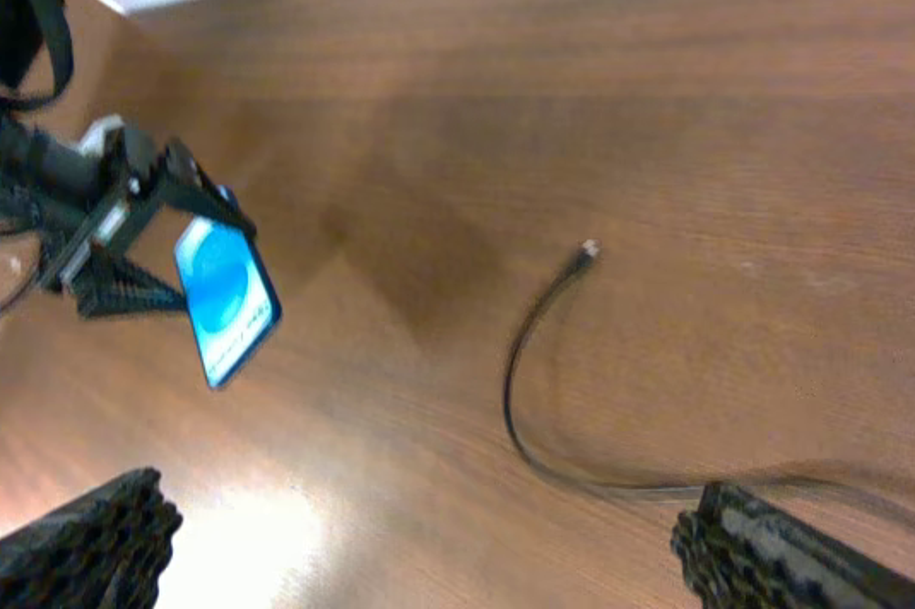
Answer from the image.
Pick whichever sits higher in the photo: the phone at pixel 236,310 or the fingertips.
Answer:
The phone at pixel 236,310.
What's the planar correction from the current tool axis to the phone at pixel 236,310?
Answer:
13.4 cm to the left / 8.9 cm down.
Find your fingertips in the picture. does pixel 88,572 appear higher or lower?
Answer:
Lower.
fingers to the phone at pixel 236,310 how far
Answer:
30.6 cm.
